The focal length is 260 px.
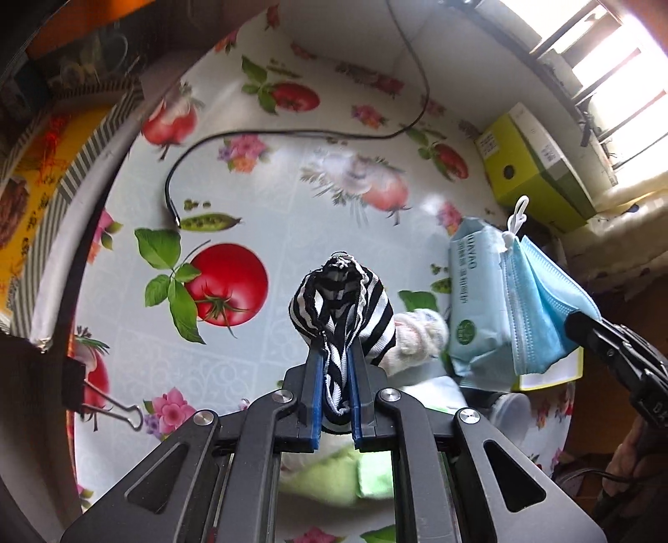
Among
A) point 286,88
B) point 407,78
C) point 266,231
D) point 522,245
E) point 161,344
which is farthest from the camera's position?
point 407,78

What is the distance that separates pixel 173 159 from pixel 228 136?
2.50 inches

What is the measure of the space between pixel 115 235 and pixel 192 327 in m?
0.11

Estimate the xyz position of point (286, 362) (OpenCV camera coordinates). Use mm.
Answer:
(-36, 64, 190)

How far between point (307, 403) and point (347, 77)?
1.429ft

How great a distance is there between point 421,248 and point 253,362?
19.8 centimetres

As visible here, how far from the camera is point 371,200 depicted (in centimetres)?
25.5

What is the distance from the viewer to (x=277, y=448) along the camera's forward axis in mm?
65

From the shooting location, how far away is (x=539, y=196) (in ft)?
1.00

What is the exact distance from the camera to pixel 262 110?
24.5cm

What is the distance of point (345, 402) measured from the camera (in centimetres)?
9.4

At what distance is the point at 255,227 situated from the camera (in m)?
0.21

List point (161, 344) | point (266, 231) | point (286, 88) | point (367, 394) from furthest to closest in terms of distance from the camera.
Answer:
point (286, 88), point (266, 231), point (161, 344), point (367, 394)

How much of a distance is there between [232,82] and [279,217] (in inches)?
7.78

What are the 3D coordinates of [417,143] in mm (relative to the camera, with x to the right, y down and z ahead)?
(121, -195, 314)

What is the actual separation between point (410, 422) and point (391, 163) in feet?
0.94

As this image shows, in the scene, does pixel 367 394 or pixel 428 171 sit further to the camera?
pixel 428 171

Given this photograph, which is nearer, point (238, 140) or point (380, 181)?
point (238, 140)

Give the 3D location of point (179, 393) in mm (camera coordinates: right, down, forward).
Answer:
(-117, 86, 157)

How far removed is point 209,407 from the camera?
0.532 feet

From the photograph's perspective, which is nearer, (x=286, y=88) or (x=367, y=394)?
(x=367, y=394)

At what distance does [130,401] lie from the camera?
5.52 inches

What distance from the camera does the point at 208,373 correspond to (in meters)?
0.17
